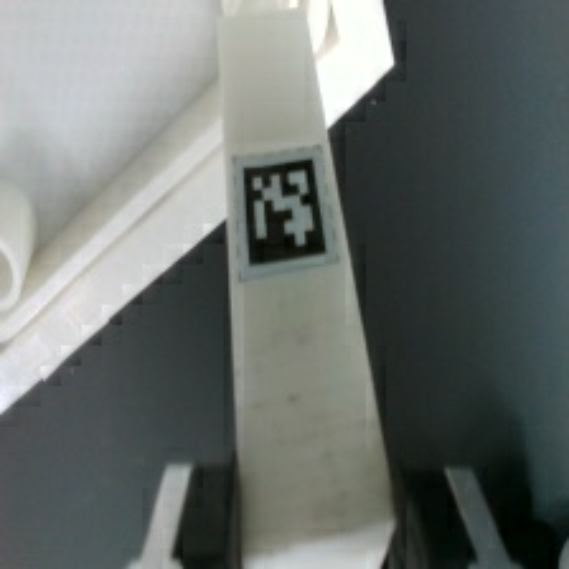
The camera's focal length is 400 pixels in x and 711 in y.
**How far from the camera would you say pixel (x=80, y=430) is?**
12.1 inches

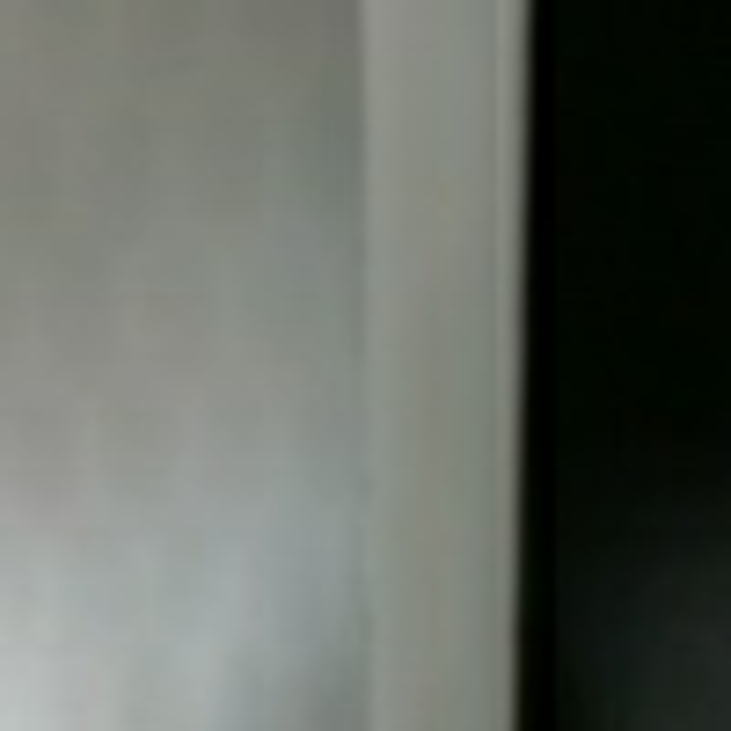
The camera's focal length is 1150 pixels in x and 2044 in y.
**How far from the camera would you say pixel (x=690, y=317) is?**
3.3 inches

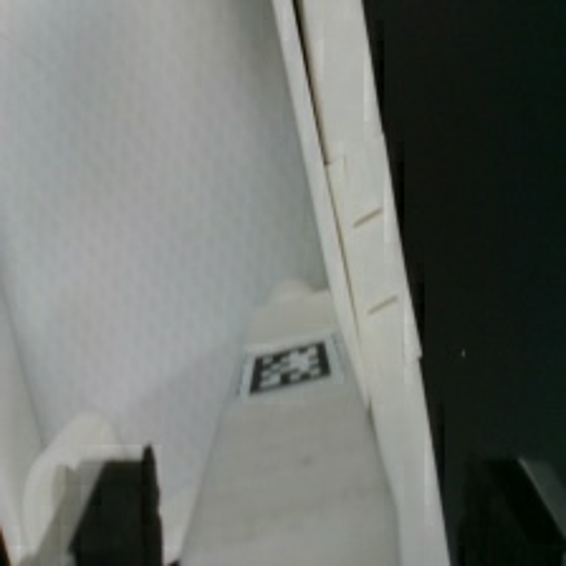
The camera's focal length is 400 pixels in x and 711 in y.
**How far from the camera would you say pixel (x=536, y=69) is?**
6.8 inches

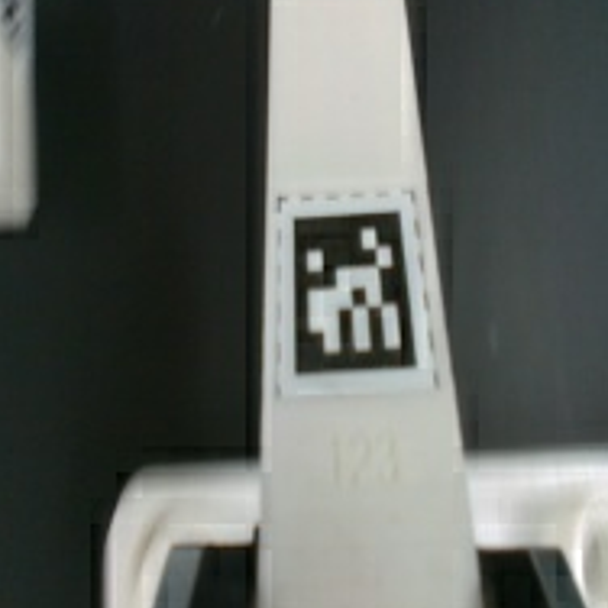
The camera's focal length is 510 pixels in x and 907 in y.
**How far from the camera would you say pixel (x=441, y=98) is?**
9.2 inches

